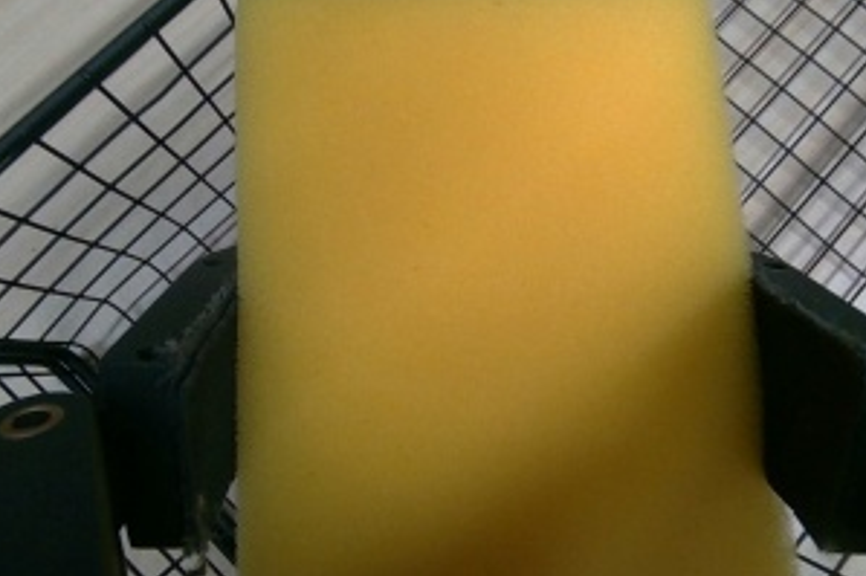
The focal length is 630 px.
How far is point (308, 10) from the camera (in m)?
0.08
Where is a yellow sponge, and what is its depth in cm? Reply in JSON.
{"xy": [482, 273], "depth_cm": 8.0}
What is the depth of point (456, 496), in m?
0.08
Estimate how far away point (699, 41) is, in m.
0.09
